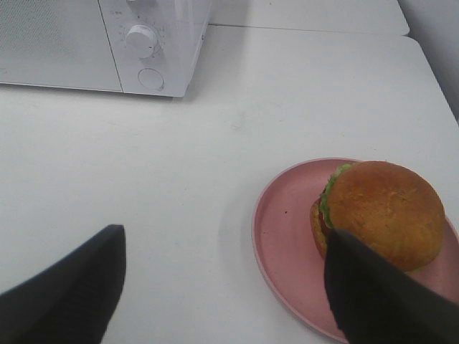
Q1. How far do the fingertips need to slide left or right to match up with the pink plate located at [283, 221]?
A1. 6.4cm right

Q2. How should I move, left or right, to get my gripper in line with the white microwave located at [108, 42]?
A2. left

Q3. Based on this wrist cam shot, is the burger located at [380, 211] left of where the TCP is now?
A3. no

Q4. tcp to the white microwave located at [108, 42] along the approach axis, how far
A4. 39.4cm

